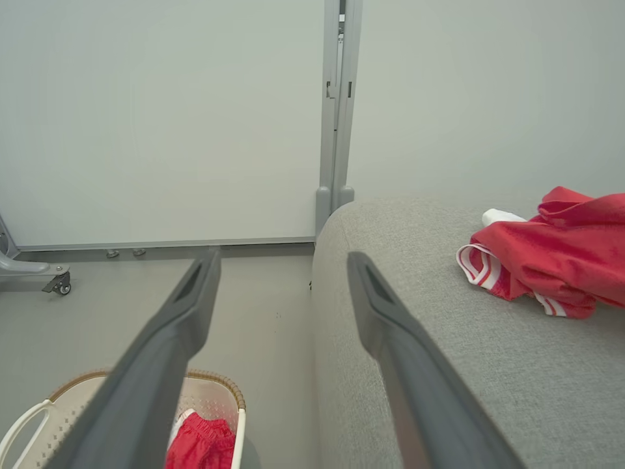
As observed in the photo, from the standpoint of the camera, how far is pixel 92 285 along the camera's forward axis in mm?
850

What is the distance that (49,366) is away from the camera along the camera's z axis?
2.028ft

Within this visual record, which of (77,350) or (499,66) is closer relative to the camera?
(77,350)

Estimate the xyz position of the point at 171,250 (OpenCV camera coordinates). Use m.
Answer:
(-0.471, 0.054, 1.017)

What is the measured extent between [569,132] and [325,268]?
823 mm

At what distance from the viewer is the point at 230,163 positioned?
834 millimetres

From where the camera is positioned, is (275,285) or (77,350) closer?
(77,350)

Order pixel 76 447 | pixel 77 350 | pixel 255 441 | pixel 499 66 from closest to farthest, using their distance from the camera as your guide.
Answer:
pixel 76 447 → pixel 255 441 → pixel 77 350 → pixel 499 66

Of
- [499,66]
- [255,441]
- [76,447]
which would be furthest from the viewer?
[499,66]

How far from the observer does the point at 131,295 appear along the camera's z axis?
82.3cm

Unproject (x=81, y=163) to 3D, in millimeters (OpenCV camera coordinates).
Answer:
(-622, -191, 778)

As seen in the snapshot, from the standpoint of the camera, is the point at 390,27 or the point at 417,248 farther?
the point at 390,27

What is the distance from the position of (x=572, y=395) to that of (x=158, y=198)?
2.945ft

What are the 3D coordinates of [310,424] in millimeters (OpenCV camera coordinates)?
(-5, 335, 563)

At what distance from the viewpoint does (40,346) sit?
0.657 metres

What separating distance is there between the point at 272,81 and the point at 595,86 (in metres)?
0.794

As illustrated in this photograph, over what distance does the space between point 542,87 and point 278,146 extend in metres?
0.657

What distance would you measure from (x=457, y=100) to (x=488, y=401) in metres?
0.764

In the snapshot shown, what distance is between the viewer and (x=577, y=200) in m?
0.297

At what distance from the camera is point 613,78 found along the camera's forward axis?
2.737 ft

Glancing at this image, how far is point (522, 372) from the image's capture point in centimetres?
26.0

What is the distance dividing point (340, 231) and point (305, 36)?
1.613ft

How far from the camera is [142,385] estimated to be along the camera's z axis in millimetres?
60
